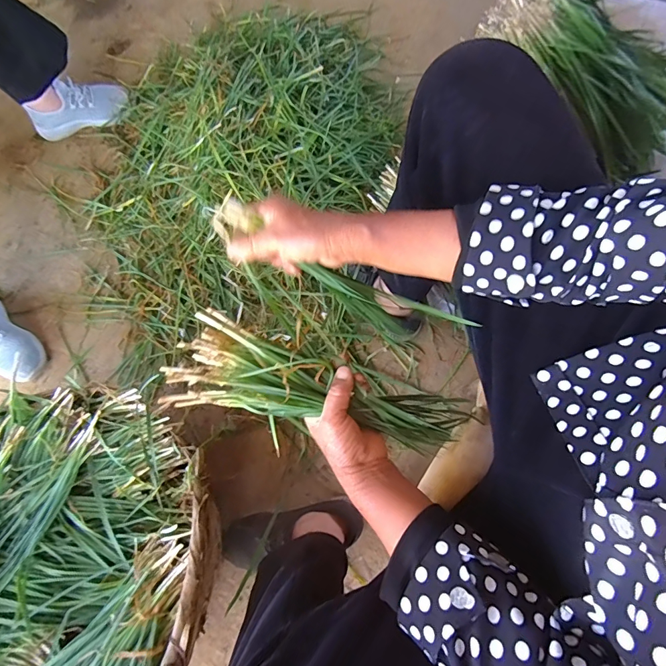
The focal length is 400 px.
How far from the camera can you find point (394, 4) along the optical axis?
0.986m

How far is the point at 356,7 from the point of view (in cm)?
98.1

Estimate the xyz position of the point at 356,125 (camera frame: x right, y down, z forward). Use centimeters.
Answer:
(5.2, -44.8, 85.7)

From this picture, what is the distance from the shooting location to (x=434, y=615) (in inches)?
12.06

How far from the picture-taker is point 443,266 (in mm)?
360

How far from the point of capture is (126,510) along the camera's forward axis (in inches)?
22.03

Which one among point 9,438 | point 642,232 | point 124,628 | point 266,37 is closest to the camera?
point 642,232

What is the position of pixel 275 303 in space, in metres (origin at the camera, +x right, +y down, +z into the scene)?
(-0.114, -0.058, 0.784)

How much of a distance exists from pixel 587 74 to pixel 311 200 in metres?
0.515

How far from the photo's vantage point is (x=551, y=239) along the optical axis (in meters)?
0.310

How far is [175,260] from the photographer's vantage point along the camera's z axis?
810 millimetres

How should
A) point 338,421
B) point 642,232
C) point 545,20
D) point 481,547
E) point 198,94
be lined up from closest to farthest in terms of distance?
point 642,232, point 481,547, point 338,421, point 545,20, point 198,94

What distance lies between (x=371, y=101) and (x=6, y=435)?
0.911 metres

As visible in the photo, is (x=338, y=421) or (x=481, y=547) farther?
(x=338, y=421)

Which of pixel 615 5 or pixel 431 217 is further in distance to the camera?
pixel 615 5

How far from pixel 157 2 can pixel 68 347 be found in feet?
2.948

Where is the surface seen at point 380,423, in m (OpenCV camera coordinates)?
(0.051, 0.097, 0.432)

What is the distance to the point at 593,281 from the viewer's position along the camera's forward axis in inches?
12.21

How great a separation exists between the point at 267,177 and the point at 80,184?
45.1cm

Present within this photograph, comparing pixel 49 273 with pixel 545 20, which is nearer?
pixel 545 20

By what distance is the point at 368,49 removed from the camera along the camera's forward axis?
3.067 feet

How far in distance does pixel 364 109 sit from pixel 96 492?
2.872 ft

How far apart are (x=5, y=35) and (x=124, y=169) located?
270 millimetres
